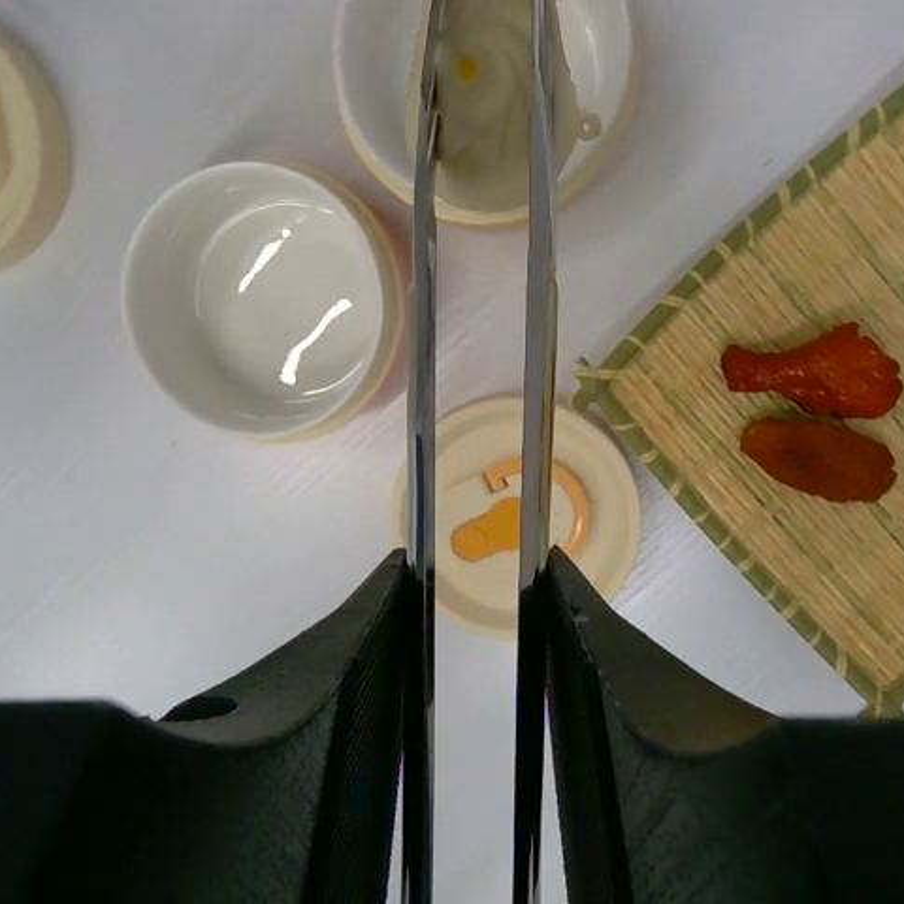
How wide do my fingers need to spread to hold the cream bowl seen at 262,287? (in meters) 0.113 meters
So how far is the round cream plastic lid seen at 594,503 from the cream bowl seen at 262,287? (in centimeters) 17.9 centimeters
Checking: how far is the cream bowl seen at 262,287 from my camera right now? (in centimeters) 33.3 centimeters
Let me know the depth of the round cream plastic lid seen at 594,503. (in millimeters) 335 millimeters
